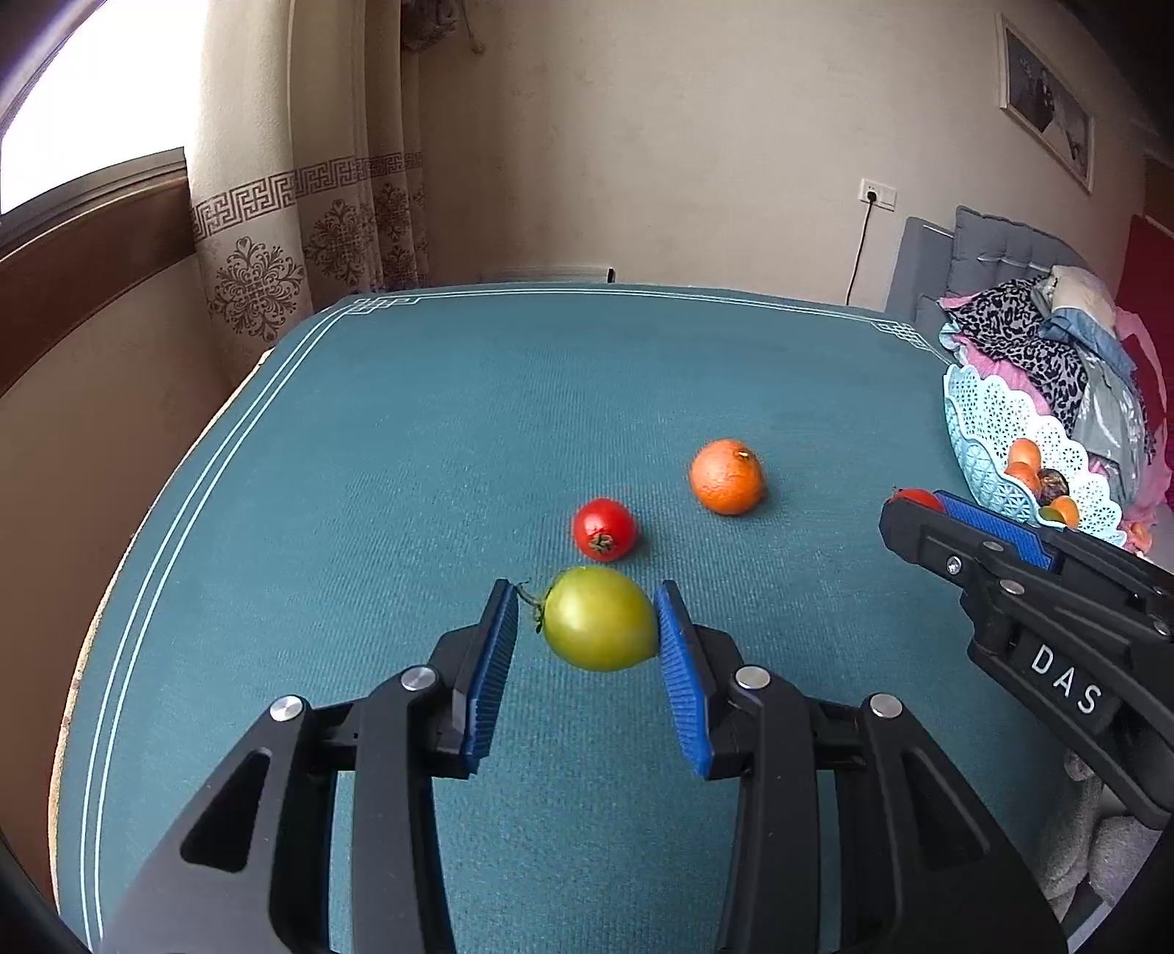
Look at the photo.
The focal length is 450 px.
Prompt: Is the orange at pixel 727,481 or the green tomato at pixel 596,617 wider in reality?
Response: the orange

Prompt: Would the small red tomato at pixel 605,531 turn out too wide for fingers spreading to 4 cm? (Y/N)
Response: N

Prompt: Benchmarked against the green tomato at pixel 596,617, is the orange at pixel 727,481 farther or closer from the viewer's standpoint?
Response: farther

